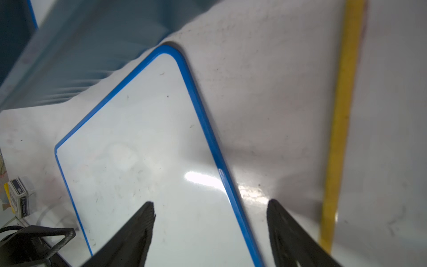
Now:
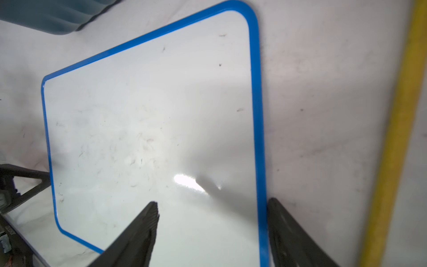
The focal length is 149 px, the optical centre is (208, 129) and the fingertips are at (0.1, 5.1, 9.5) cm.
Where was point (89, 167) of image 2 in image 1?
[106, 208]
